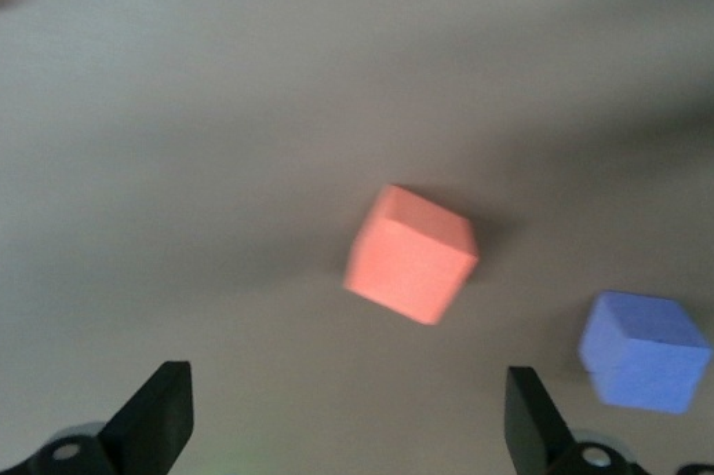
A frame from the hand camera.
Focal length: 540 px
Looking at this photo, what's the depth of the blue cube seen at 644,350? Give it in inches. Roughly 14.3 in
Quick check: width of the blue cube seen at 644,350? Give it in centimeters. Roughly 9.0 cm
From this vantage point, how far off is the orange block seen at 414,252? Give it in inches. Roughly 13.6 in
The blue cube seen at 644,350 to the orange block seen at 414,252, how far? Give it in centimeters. Roughly 17.4 cm
